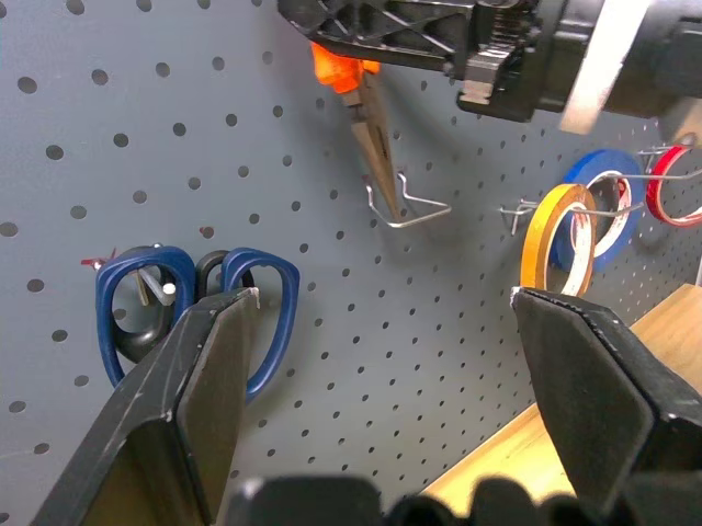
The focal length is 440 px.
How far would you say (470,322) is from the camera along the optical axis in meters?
0.340

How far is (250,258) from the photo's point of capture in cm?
18.5

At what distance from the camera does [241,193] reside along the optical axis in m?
0.212

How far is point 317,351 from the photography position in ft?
0.868

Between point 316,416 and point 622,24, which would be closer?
point 622,24

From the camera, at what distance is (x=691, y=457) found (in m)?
0.061

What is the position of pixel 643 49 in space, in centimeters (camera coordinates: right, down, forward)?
(8.6, -6.4, 12.5)

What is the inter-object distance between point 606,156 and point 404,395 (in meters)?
0.265

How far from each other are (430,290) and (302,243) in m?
0.110

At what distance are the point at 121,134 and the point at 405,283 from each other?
0.185 metres

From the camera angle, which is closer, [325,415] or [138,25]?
[138,25]

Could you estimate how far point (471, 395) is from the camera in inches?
14.61

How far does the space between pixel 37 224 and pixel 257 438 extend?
16.4 cm

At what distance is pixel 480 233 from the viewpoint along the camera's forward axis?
31.7 cm

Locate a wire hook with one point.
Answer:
[409, 206]

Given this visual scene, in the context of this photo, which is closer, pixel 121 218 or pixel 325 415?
pixel 121 218

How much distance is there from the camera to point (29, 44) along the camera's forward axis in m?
0.155

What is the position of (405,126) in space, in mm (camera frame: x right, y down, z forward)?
(33, -82, 254)
